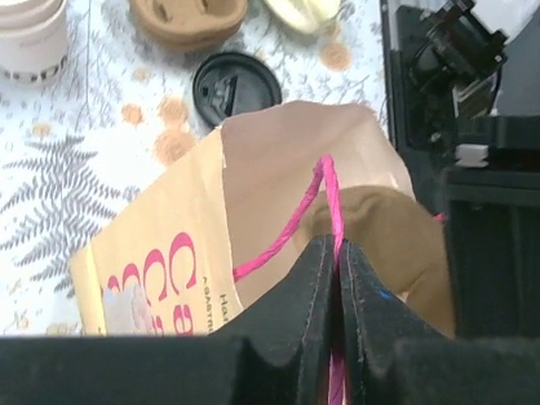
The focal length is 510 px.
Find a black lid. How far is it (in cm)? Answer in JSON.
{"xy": [231, 82], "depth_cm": 53.1}
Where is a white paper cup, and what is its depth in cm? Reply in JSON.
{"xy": [29, 56], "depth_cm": 41.6}
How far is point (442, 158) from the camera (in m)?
0.618
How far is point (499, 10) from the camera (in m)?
0.489
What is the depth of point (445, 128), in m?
0.624
